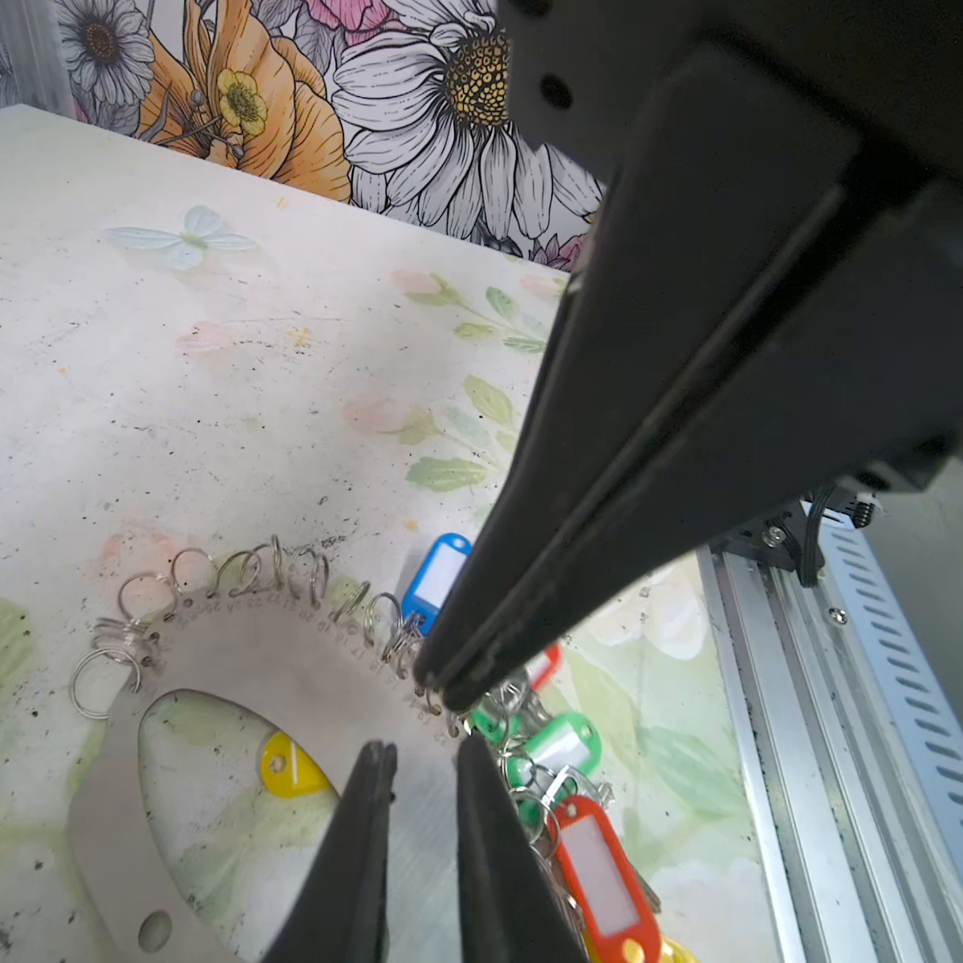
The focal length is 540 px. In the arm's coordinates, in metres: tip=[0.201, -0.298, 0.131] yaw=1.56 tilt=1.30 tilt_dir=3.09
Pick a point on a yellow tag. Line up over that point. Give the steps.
Yellow tag: pixel (293, 777)
Spot straight below the gripper: (421, 776)
Gap right in the picture: about -0.026 m
Gap up in the picture: about 0.040 m
Picture right, in the arm's axes = (cos(yaw), sin(yaw)) = (cos(1.56), sin(1.56)) = (0.011, 1.000)
Picture up, in the arm's axes = (-sin(yaw), cos(yaw)) = (-1.000, 0.011)
Move = gap right * picture right + gap up * picture up = -0.026 * (0.011, 1.000) + 0.040 * (-1.000, 0.011) = (-0.040, -0.026) m
New position = tip + move = (0.201, -0.298) + (-0.040, -0.026) = (0.161, -0.324) m
Distance to move = sqrt((-0.040)^2 + (-0.026)^2) = 0.048 m
Lined up to begin with (within 0.02 m)? 0.048 >= 0.02, so no
